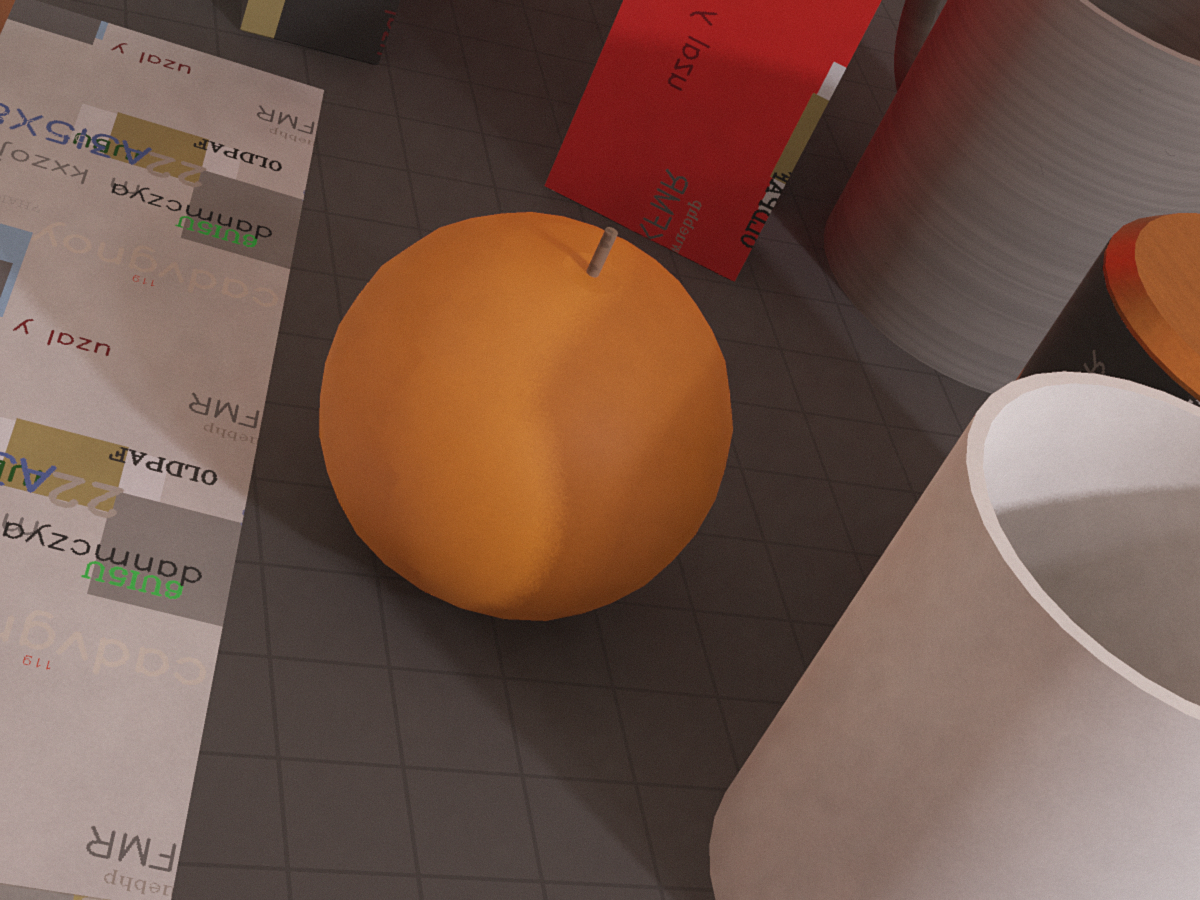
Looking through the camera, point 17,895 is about 24.2 cm away.
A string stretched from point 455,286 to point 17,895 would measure 15.6 cm.
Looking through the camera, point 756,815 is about 36.4 cm away.
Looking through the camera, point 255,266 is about 46.0 cm away.
